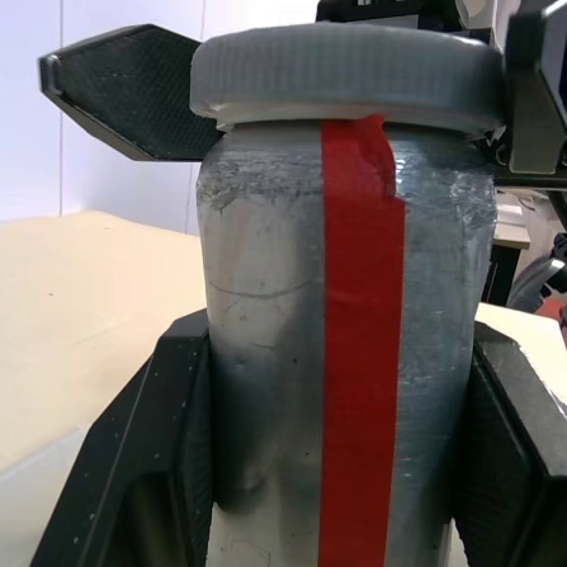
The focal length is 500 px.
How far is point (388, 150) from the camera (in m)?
0.061
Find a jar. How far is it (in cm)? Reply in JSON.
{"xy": [346, 354], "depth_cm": 6.4}
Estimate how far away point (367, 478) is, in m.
0.067
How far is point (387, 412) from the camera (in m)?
0.065
